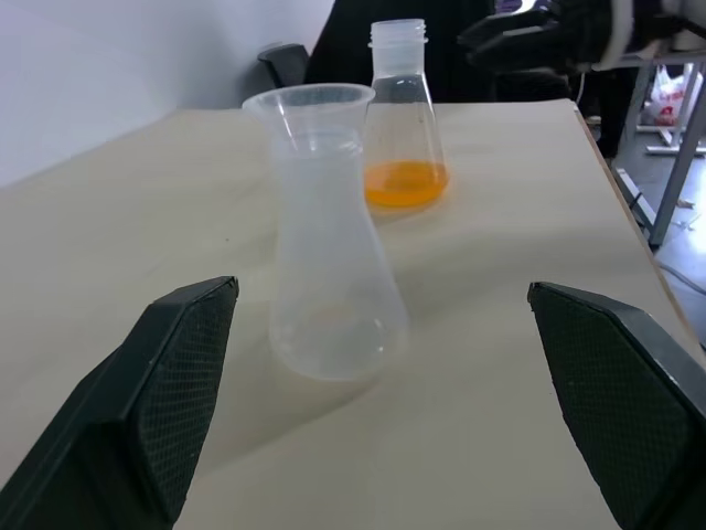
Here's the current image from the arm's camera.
1. Tell me the distance from the viewpoint to the spot at (156, 446). Measure in millimetres.
62 mm
2. How far into the scene is the spot at (554, 335), counting from the camera (millimetres)?
92 mm
3. Tell me: the spot at (619, 462) or the spot at (534, 295), which is nearer the camera?
The spot at (619, 462)
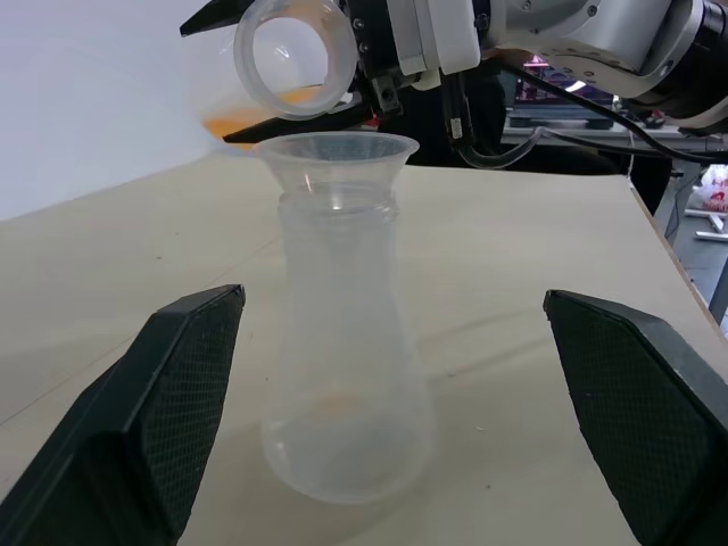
4. Tell me the distance from the viewpoint to the spot at (676, 364). Measure in millimetres.
65 mm
5. How far into the scene is the spot at (702, 393), counting from the camera (millimetres)?
61 mm
6. Tell me: the spot at (507, 24) or the spot at (192, 425), which is nearer the camera?
The spot at (192, 425)
